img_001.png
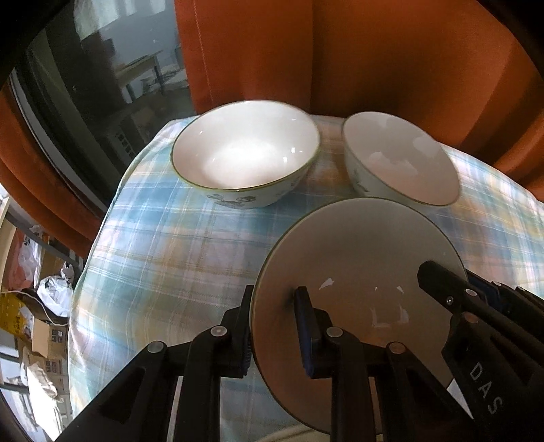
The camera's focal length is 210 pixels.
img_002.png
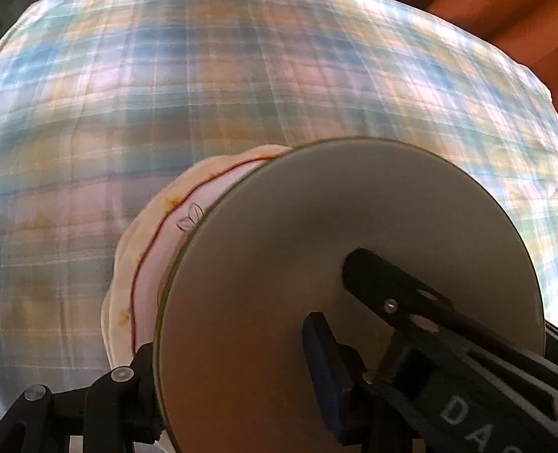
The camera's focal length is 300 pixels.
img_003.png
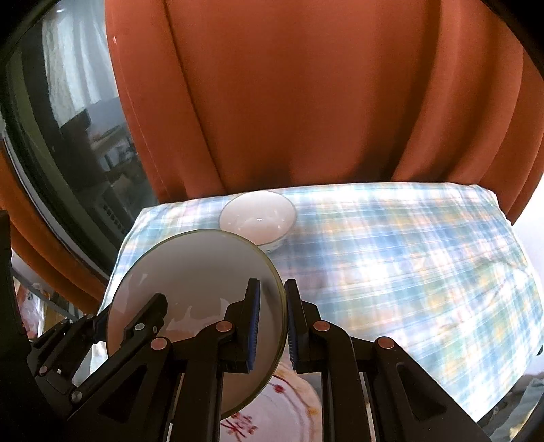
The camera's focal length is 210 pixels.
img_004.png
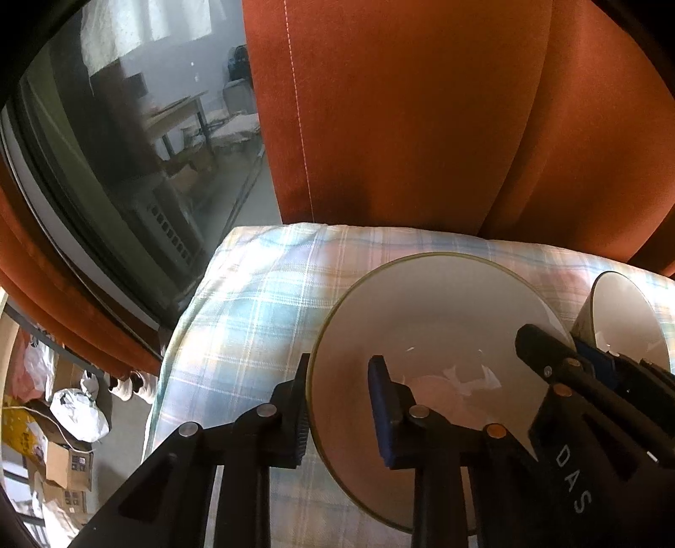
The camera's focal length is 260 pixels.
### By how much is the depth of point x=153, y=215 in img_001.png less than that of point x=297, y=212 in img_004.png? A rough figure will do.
6 cm.

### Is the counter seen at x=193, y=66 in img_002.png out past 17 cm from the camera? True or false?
True.

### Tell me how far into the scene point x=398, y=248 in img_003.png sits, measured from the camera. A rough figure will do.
Approximately 35 cm.

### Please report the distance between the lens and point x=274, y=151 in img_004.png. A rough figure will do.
Approximately 20 cm.

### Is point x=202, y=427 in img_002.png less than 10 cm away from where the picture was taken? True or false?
True.

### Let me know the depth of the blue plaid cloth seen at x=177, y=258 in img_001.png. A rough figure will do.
Approximately 18 cm.

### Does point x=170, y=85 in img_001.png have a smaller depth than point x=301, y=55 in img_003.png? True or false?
False.

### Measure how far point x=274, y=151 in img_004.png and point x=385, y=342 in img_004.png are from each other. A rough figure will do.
Approximately 19 cm.

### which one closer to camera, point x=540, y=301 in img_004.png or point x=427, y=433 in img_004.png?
Point x=427, y=433 in img_004.png.

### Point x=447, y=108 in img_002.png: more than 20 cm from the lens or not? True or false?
True.

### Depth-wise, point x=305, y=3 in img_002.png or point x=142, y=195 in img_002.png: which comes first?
Point x=142, y=195 in img_002.png.

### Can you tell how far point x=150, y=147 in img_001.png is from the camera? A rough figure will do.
Approximately 25 cm.

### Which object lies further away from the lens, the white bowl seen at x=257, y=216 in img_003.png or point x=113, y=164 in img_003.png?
Point x=113, y=164 in img_003.png.

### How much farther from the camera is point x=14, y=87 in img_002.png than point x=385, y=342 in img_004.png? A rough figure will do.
6 cm.

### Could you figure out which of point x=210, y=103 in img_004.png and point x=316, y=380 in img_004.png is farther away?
Point x=210, y=103 in img_004.png.

